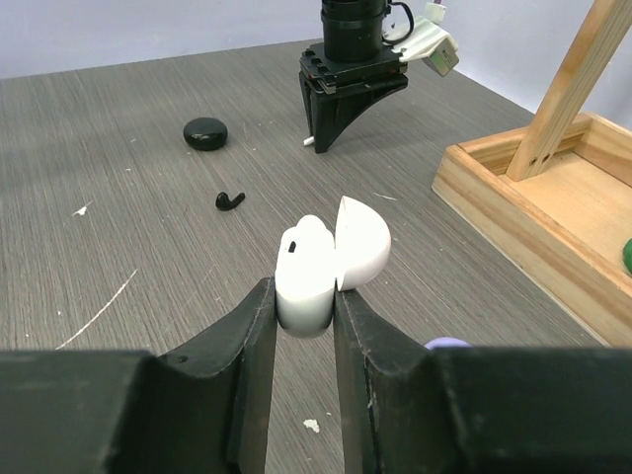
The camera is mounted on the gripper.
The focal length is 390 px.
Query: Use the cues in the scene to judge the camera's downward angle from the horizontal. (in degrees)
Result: 45 degrees
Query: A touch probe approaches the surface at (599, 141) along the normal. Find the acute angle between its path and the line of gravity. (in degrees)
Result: 86 degrees
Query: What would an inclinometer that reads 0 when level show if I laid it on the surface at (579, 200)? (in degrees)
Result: 1 degree
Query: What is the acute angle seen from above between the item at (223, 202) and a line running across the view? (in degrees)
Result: 38 degrees
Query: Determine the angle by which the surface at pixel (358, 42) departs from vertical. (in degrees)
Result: 4 degrees
